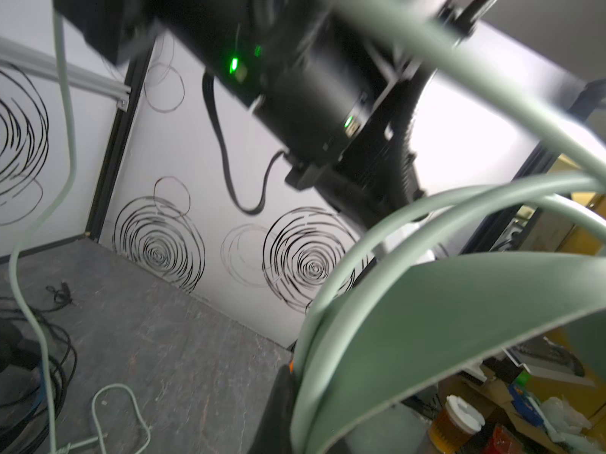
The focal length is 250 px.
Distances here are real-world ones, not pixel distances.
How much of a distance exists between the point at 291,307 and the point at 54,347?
0.540 metres

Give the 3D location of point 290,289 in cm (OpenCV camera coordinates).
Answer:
(-3.8, 18.3, 78.3)

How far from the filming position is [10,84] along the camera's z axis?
1.550ft

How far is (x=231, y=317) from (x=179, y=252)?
25.6 cm

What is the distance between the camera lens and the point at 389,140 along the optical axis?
15.9 cm

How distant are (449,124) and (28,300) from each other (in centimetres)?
101.5

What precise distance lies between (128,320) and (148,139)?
47.1 centimetres

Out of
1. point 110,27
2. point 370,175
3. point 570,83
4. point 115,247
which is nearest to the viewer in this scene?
point 110,27

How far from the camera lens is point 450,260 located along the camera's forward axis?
0.089m

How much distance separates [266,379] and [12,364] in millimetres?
468

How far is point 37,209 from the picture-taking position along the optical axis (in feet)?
2.037

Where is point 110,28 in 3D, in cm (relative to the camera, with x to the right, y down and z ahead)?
(-7.6, -7.3, 10.0)

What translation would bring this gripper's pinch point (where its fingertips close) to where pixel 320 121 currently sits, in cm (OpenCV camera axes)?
(1.1, -10.3, 3.9)

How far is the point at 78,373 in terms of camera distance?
451 mm

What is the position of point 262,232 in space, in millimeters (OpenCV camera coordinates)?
(-121, 17, 755)

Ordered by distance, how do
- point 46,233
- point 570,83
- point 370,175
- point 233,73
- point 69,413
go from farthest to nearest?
point 46,233 → point 570,83 → point 69,413 → point 370,175 → point 233,73

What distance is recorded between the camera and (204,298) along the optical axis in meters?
0.824

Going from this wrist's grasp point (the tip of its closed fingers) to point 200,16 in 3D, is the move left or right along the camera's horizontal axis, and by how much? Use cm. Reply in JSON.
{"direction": "left", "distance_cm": 4.2}

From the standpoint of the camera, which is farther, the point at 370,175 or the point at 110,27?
the point at 370,175

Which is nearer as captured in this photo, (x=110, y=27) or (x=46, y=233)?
(x=110, y=27)

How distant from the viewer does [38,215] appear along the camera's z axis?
2.054 ft

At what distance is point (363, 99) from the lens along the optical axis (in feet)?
0.445

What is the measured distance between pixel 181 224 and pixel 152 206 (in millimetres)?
104

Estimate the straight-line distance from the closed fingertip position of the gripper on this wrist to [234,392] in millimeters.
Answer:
576

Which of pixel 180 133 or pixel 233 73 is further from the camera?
pixel 180 133

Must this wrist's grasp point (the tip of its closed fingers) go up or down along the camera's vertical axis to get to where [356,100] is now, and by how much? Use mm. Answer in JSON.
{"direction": "up", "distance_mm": 114}

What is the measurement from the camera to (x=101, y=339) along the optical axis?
51.9 centimetres
